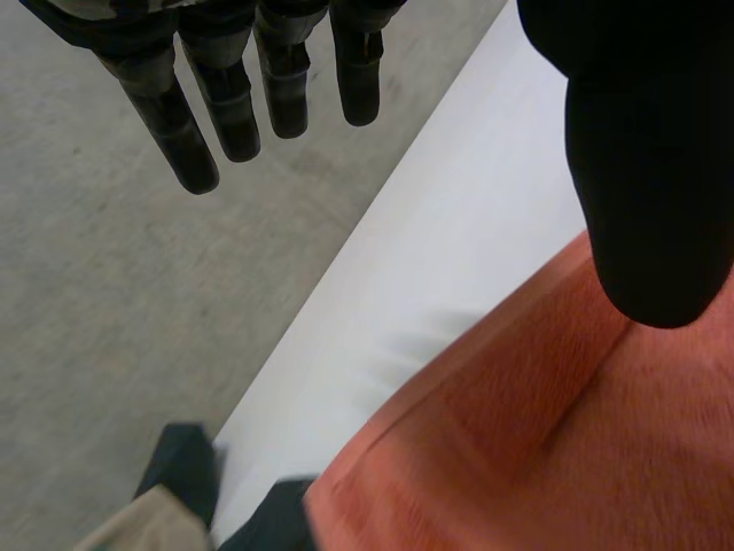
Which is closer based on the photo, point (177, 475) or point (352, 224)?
point (177, 475)

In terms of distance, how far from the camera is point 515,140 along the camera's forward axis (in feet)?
1.264

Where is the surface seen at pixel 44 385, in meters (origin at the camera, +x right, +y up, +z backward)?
(-0.355, -0.116, -0.489)

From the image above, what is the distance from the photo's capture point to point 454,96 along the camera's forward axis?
2.114ft

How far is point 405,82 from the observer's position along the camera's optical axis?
67.7 cm

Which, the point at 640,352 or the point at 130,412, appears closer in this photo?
the point at 640,352

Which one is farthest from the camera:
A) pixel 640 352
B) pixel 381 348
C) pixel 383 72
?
pixel 383 72

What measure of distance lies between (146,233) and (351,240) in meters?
0.254

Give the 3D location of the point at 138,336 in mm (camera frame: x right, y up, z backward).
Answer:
(-271, -68, -527)

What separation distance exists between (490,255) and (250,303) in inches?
14.41

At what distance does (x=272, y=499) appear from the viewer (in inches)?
10.74

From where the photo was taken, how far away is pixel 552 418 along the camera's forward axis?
0.594ft

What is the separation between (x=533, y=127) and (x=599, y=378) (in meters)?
0.254

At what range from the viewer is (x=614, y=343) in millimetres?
188

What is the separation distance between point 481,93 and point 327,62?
22.2 centimetres

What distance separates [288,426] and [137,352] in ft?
0.795

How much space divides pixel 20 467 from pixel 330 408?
381 mm

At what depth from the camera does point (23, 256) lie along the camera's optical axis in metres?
0.480

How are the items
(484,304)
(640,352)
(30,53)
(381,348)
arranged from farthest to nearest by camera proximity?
1. (30,53)
2. (381,348)
3. (484,304)
4. (640,352)

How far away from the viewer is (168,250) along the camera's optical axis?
0.540 meters

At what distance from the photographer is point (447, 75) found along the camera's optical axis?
27.90 inches

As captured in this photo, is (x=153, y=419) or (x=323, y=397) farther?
(x=153, y=419)

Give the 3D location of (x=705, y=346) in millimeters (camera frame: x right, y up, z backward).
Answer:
(122, -24, -161)
